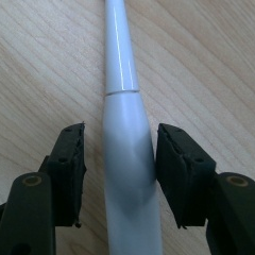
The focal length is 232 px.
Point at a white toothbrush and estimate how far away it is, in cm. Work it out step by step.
Pixel: (127, 159)
Edge pixels: (103, 130), (149, 126)
Size in the image = √((149 − 103)² + (130 − 126)²) = 46 px
Physical size ≈ 1.8 cm
Depth = focal length × physical size ÷ size in the image = 232 × 1.8 ÷ 46 = 9.1 cm
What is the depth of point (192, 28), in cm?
12.0
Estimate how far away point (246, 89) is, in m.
0.12
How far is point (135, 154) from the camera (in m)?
0.09
